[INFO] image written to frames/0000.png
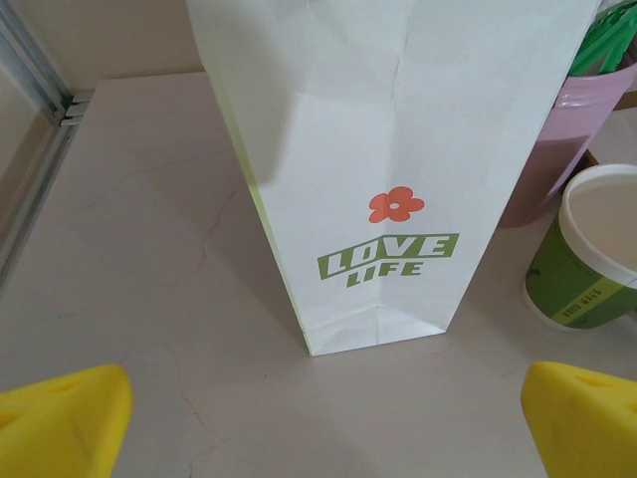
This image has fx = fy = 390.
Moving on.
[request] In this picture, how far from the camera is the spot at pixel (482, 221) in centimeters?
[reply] 18.8 cm
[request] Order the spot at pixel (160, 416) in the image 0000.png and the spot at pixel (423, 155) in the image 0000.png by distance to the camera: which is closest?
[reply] the spot at pixel (423, 155) in the image 0000.png
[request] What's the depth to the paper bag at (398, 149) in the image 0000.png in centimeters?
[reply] 14.8 cm
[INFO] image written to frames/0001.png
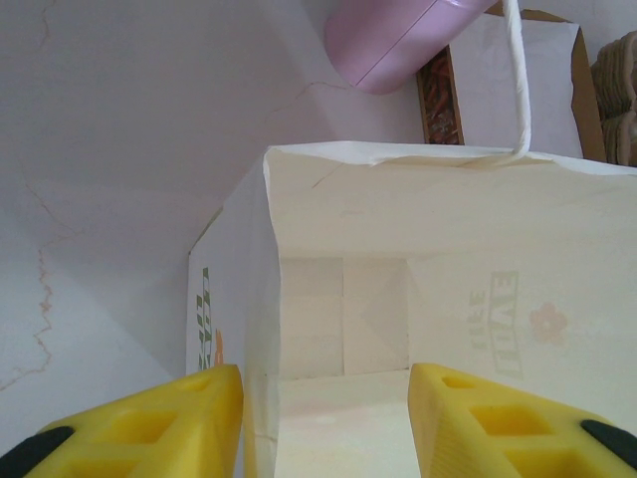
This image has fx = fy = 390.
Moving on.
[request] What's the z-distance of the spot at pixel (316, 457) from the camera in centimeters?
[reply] 33.6 cm
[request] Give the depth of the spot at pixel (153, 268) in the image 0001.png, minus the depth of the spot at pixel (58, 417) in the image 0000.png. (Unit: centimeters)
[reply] 23.6 cm
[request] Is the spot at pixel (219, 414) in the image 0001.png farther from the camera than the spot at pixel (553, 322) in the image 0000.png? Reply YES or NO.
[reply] NO
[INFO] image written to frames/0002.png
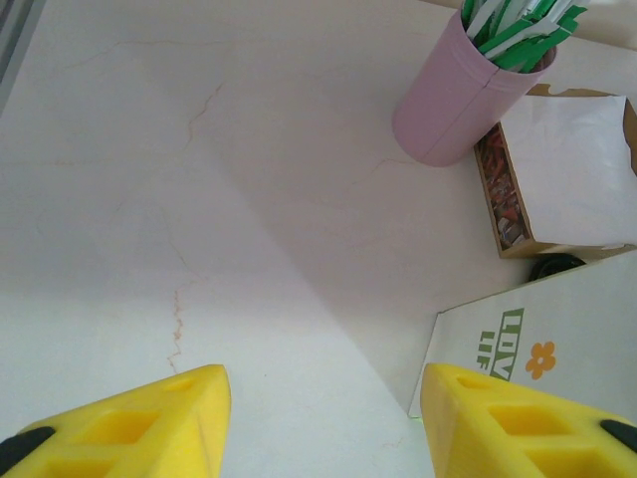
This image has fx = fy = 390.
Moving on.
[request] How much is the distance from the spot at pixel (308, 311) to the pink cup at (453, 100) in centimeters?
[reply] 25.3 cm
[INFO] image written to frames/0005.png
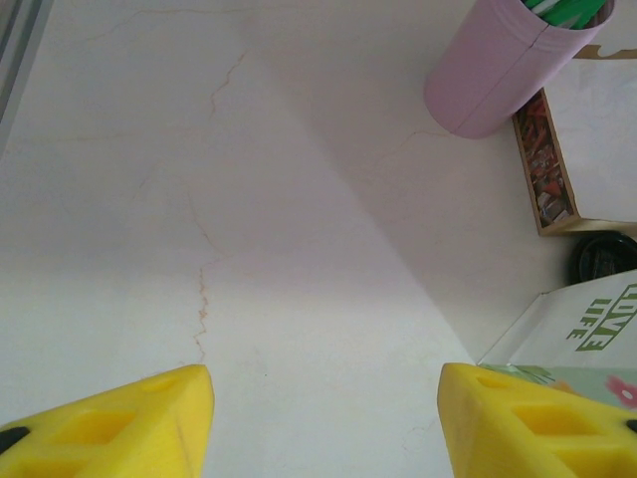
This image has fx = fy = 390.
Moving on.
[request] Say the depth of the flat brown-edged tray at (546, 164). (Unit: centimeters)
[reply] 41.2 cm
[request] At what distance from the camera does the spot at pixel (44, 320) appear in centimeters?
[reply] 32.2 cm
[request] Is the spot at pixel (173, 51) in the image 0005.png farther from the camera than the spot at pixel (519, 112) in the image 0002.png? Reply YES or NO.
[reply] NO
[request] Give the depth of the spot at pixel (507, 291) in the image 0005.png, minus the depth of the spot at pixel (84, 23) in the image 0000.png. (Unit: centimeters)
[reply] -7.7 cm
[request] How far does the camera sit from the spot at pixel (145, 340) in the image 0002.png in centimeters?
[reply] 34.3 cm
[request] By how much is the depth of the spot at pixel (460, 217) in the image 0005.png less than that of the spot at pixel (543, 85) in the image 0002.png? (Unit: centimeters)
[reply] 7.6 cm
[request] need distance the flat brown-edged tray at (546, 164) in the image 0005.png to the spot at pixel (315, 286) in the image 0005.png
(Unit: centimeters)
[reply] 27.9 cm
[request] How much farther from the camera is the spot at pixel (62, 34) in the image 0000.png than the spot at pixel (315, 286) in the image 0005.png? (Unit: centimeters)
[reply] 11.7 cm
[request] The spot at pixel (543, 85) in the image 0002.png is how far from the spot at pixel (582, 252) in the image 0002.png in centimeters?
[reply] 21.6 cm
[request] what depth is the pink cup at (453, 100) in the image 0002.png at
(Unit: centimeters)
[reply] 38.5 cm
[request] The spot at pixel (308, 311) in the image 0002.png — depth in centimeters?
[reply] 38.3 cm
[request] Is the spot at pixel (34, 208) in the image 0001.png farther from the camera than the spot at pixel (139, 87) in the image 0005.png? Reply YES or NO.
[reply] NO
